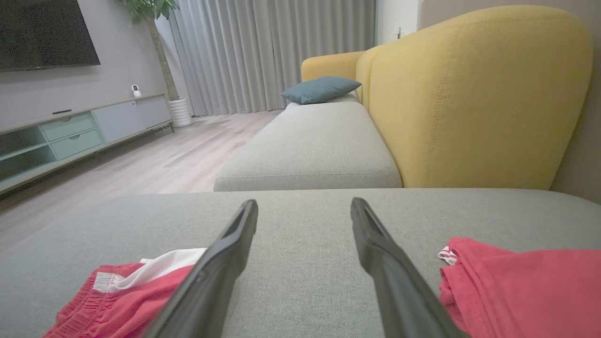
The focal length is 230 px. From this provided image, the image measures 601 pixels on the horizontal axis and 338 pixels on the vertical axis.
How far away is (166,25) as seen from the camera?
3.33m

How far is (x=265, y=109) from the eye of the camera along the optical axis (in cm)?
381.7

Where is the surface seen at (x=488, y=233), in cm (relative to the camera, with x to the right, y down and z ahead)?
(24.9, 6.1, 30.1)

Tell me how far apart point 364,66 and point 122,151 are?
254.5cm

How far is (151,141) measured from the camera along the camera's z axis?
8.975 ft

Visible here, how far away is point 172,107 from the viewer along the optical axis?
10.206 feet

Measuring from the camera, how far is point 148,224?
0.41 metres

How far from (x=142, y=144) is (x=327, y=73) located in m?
2.25

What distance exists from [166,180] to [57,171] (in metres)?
1.44

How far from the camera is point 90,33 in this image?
2292mm

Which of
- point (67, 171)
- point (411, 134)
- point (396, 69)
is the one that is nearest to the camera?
point (411, 134)

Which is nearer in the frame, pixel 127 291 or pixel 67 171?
pixel 127 291

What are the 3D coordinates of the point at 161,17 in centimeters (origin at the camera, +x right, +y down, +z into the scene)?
(-200.1, -245.1, 320.6)

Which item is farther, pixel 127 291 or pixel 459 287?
pixel 127 291

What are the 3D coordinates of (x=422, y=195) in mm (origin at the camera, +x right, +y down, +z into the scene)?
(221, 13, 418)

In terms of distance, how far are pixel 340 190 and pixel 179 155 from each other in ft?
6.67

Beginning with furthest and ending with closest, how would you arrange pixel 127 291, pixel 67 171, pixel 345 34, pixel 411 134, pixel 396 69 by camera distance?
pixel 345 34
pixel 67 171
pixel 396 69
pixel 411 134
pixel 127 291

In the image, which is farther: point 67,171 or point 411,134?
point 67,171

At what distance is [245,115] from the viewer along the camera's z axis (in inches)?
144.85

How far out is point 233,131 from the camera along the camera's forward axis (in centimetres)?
271.2

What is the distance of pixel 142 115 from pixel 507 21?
10.017ft

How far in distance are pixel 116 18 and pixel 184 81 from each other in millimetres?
1262

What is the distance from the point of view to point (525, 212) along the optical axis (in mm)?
338
